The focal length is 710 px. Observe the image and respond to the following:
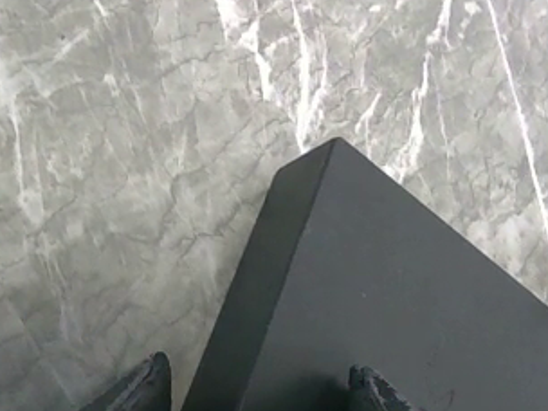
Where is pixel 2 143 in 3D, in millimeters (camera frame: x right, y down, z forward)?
(-56, -12, 148)

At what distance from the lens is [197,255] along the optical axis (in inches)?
6.55

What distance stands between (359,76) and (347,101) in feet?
0.037

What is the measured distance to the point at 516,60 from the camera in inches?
10.69

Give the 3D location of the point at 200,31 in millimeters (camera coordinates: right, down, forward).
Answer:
(-19, -44, 188)

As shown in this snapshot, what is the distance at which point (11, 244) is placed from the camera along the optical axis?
0.468 ft

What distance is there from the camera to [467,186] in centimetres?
23.3

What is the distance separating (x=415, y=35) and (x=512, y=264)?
8.3cm

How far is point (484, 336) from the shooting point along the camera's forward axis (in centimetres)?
17.9

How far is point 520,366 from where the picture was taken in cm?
18.4

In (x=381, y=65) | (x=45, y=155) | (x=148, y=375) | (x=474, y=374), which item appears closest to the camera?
(x=148, y=375)

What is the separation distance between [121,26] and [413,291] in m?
0.094

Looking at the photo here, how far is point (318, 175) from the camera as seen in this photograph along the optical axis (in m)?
0.164

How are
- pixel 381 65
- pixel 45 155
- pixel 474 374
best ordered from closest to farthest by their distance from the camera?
1. pixel 45 155
2. pixel 474 374
3. pixel 381 65

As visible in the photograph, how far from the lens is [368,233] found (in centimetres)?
16.6

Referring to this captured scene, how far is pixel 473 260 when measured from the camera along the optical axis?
0.607ft

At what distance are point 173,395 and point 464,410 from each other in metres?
0.071

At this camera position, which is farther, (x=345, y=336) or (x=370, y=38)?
(x=370, y=38)

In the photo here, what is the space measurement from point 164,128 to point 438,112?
103 millimetres

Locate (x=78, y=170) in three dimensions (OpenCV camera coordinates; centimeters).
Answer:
(-4.2, -0.7, 15.6)

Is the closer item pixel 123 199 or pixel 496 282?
pixel 123 199
